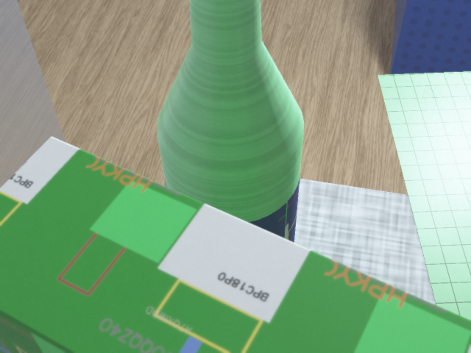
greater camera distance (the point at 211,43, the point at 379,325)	the point at 211,43
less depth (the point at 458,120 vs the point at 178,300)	the point at 178,300
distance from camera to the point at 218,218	166 millimetres
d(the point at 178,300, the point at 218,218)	26 millimetres
